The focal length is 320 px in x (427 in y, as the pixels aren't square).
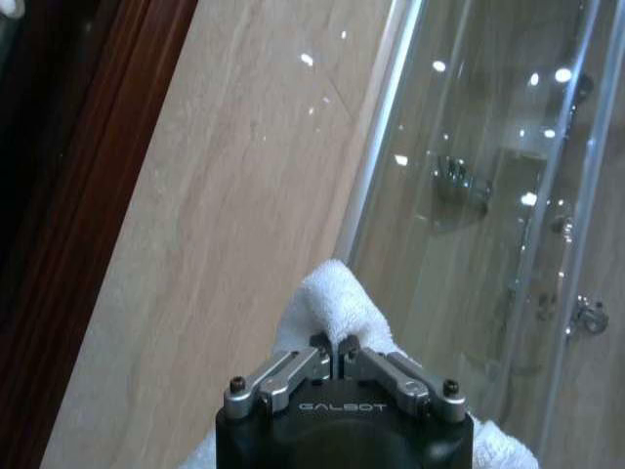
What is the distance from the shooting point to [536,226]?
0.614 meters

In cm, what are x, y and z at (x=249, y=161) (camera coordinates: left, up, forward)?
(10.3, 8.5, 49.0)

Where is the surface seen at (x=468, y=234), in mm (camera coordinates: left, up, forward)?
(-317, 0, 667)

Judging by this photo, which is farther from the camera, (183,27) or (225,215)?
(225,215)

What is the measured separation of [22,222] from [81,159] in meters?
0.067

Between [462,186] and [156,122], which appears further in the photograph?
[462,186]

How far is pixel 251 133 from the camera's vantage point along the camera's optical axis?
1.588 feet

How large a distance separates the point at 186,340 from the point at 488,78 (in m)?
0.748

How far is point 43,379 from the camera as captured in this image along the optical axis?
1.005ft

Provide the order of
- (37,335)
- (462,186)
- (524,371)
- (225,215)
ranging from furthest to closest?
1. (462,186)
2. (524,371)
3. (225,215)
4. (37,335)

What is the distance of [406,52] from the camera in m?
0.822

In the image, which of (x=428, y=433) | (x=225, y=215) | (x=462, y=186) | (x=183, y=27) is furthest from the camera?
(x=462, y=186)

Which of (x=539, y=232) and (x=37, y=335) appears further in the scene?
(x=539, y=232)

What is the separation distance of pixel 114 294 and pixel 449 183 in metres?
0.646

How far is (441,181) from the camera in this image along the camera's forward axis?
718 millimetres

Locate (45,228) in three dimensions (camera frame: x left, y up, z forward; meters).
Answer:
(0.254, 0.005, 0.298)

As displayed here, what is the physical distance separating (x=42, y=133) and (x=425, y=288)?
63.9 cm

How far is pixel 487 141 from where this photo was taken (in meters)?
0.696

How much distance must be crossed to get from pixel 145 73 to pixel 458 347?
2.015ft

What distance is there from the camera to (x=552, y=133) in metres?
0.642

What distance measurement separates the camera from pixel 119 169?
329 mm

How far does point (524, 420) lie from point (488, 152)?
15.79 inches

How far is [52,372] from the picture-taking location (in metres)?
0.310
